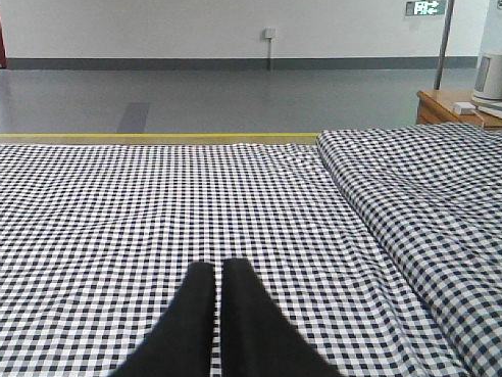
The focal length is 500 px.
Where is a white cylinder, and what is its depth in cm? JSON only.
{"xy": [496, 67], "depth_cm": 186.4}
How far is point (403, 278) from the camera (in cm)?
89.7
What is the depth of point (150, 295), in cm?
85.3
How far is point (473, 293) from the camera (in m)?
0.746
